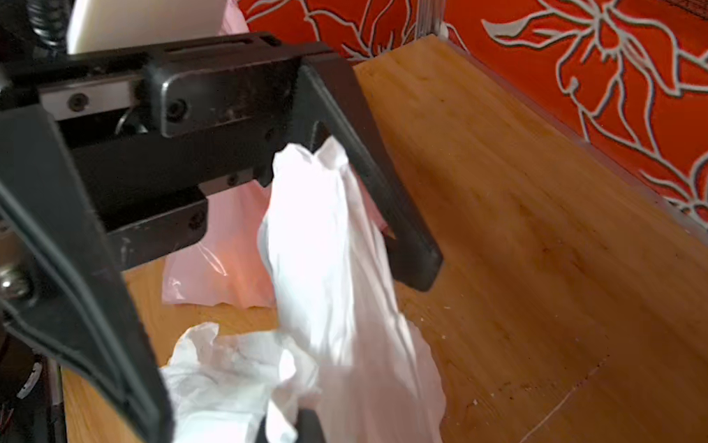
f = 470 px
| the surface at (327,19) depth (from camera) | 786 mm |
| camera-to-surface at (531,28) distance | 721 mm |
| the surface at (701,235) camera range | 620 mm |
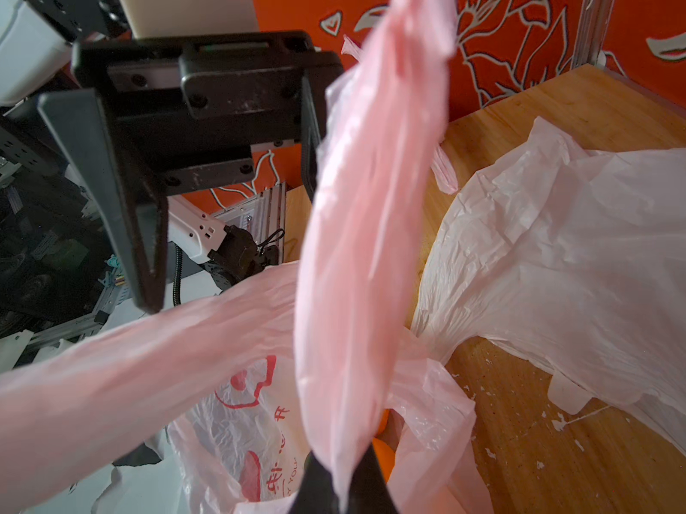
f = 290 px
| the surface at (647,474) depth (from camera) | 270 mm |
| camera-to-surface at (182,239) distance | 433 mm |
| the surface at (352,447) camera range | 71 mm |
